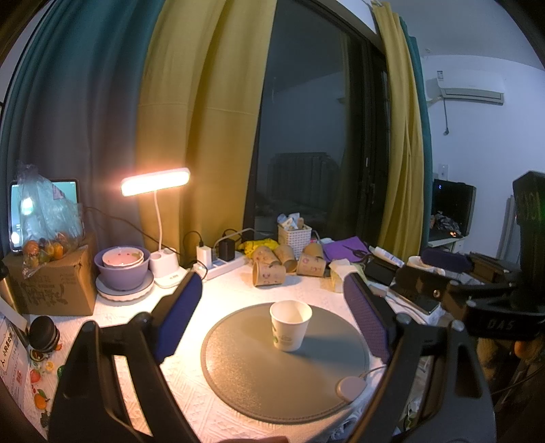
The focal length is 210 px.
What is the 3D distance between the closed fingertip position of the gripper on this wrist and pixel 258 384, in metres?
0.252

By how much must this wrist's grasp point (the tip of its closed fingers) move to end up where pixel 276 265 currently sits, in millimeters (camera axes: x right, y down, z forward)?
(14, 91, 444)

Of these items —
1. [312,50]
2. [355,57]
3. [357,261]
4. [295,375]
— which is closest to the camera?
[295,375]

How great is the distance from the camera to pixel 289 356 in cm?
31.3

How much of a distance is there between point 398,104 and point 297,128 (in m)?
0.704

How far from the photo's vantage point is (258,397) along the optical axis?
22.4 centimetres

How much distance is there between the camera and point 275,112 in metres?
0.851

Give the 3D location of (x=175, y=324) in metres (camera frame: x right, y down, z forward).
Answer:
(-0.045, 0.049, 0.082)

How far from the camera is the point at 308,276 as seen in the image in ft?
2.060

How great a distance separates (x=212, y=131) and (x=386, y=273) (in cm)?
68.9

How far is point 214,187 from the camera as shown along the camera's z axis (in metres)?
0.605

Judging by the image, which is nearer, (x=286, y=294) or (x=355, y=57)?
(x=286, y=294)

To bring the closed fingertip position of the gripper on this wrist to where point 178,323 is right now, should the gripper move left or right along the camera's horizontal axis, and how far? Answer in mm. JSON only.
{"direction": "left", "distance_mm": 44}

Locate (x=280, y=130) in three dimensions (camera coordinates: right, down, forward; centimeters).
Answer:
(4.0, -40.8, 88.1)

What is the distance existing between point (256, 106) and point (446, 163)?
6.645 ft

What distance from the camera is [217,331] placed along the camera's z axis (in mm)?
369

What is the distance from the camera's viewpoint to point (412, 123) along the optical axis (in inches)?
39.51

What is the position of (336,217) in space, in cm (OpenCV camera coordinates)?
(42.5, -2.2, 132.2)

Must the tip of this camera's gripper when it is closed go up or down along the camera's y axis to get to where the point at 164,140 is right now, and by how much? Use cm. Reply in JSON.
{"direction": "up", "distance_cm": 23.9}

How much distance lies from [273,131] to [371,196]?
28.63 inches

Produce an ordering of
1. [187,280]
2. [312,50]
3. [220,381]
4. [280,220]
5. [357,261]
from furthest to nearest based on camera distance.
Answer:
[312,50], [280,220], [357,261], [220,381], [187,280]

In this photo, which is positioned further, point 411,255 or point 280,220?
point 411,255

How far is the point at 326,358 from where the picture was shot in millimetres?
306

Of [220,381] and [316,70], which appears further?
[316,70]

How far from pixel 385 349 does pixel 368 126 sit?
4.471ft

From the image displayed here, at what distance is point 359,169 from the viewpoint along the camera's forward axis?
1215 mm

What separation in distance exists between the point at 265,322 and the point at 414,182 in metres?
1.197
